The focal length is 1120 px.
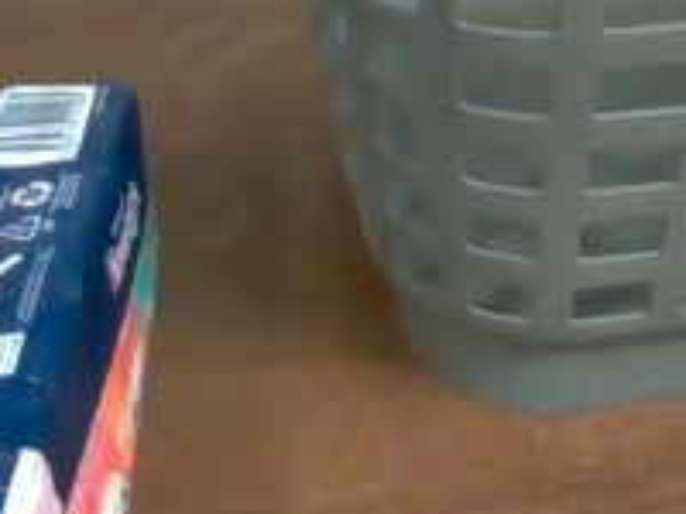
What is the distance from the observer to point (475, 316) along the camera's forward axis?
312mm

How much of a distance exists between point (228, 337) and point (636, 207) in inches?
5.79

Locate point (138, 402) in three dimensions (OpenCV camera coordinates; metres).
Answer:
(-0.058, 0.040, 0.320)

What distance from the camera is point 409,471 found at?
32.1 cm

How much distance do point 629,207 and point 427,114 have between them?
0.180ft

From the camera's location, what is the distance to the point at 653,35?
0.236m

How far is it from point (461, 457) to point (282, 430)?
0.052 m

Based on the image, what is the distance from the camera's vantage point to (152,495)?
317mm

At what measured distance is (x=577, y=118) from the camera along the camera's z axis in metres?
0.253

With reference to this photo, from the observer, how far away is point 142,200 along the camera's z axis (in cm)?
34.2

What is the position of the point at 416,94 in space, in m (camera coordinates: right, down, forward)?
(0.017, -0.039, 0.262)

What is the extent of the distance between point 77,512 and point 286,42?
0.319 metres

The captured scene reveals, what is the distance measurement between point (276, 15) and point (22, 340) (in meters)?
0.329

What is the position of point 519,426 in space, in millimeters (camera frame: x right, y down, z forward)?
(51, 48, 332)

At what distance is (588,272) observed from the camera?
291 millimetres

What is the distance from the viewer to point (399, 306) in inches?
13.46

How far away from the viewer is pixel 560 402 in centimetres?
33.5
